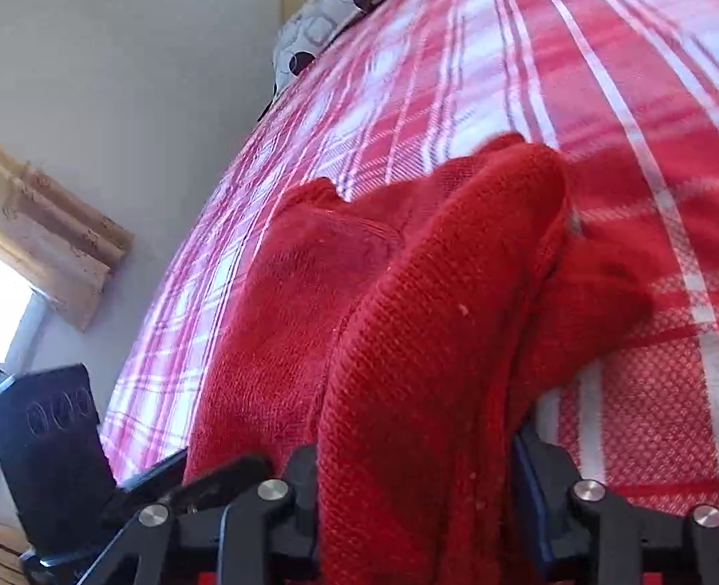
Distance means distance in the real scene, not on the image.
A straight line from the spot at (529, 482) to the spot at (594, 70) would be 226 mm long.
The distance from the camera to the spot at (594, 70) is 185 mm.
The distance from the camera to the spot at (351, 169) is 351 mm.
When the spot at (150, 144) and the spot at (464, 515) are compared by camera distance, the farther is the spot at (150, 144).
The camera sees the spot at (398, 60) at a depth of 477 mm.
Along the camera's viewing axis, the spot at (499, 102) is 239 mm out.
